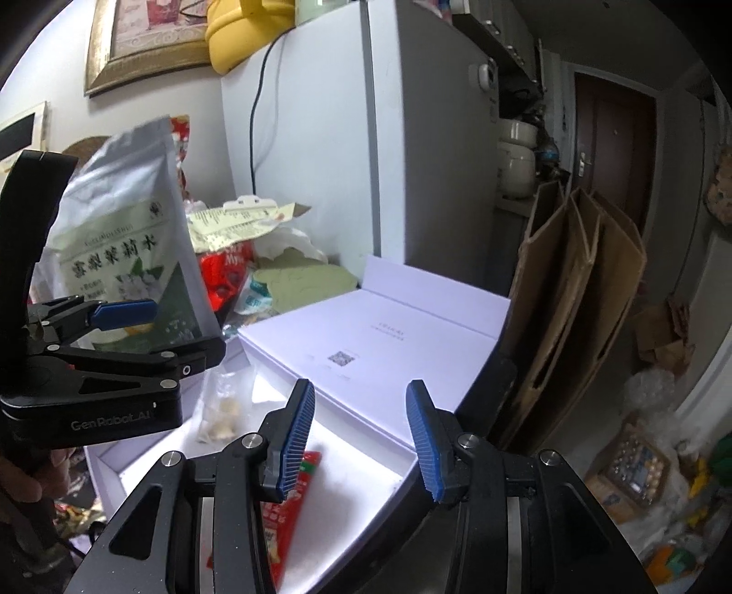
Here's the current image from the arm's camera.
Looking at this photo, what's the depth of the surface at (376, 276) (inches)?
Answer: It's about 17 in away.
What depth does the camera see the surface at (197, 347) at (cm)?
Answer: Approximately 13 cm.
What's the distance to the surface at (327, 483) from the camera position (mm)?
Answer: I'd estimate 202 mm.
